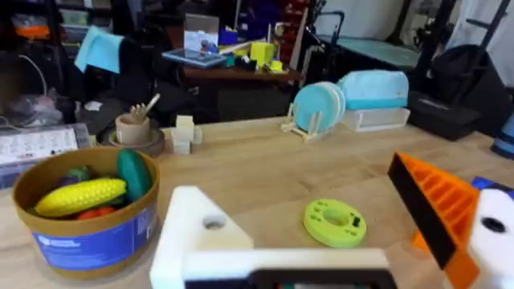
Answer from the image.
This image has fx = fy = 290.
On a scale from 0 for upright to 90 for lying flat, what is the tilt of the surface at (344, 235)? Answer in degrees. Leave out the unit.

83

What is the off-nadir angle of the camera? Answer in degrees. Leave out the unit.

64

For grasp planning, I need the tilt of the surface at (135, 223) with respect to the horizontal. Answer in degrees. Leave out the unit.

86

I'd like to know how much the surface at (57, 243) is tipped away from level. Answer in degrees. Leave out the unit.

83

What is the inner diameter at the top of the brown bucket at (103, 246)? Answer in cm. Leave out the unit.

13.4

